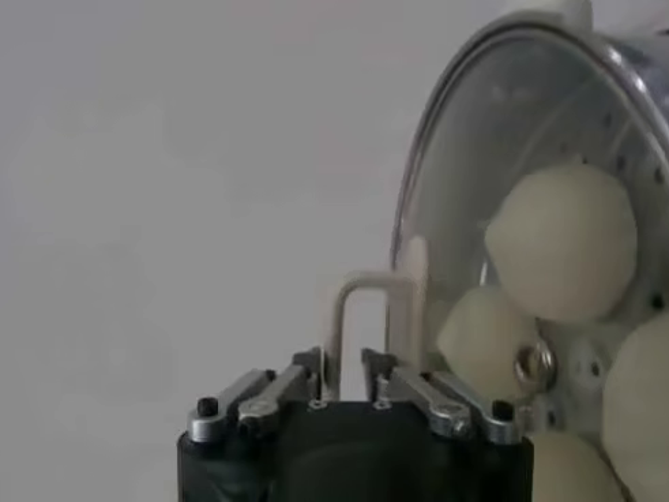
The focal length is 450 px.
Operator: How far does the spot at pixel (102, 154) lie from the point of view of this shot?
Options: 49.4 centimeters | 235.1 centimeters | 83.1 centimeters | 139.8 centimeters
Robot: 49.4 centimeters
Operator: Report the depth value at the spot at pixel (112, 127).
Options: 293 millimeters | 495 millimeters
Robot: 495 millimeters
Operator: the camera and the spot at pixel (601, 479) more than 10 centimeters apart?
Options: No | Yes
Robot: Yes
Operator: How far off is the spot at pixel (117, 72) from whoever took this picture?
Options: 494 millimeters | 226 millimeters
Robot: 494 millimeters
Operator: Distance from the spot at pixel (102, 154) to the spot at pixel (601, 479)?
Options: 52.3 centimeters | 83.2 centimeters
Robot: 52.3 centimeters
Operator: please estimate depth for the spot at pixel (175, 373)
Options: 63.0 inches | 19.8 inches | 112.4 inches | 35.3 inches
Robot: 19.8 inches
